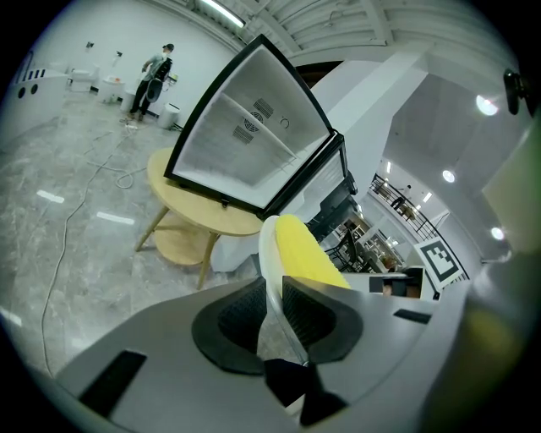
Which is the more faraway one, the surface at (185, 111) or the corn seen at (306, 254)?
The surface at (185, 111)
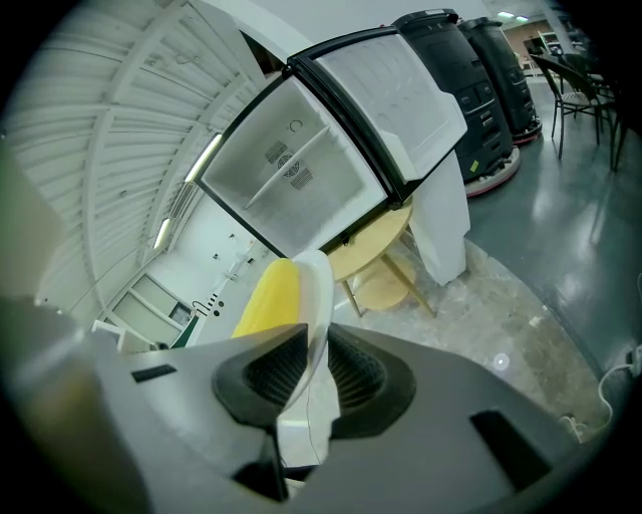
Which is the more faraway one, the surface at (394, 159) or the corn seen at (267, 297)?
The surface at (394, 159)
